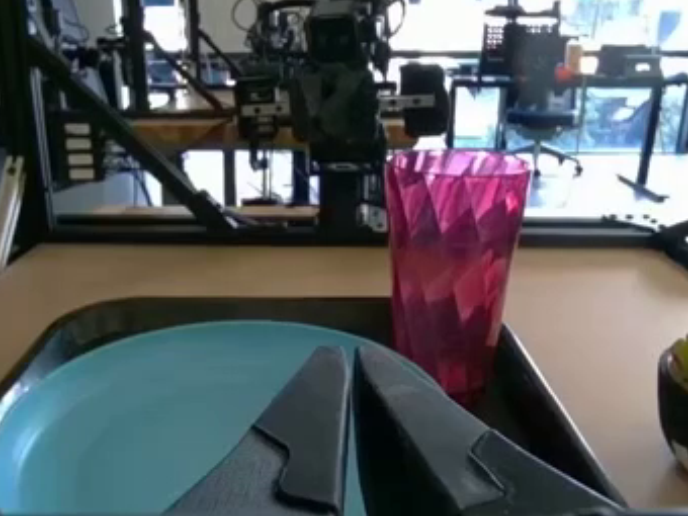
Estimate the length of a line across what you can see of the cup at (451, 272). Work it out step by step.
Real size ≈ 7.1 cm
Endpoints: (394, 261), (507, 284)
Size in pixels = sqrt((507 - 394)^2 + (284 - 261)^2) = 115 px
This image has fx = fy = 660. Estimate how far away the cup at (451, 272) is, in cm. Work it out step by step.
Depth = focal length * real size / size in pixels = 660 * 7.1 / 115 = 40.7 cm
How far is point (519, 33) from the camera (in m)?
4.486
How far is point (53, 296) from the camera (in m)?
0.641
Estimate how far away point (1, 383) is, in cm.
47.3
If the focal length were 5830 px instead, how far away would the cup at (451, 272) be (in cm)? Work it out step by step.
Depth = focal length * real size / size in pixels = 5830 * 7.1 / 115 = 359.9 cm
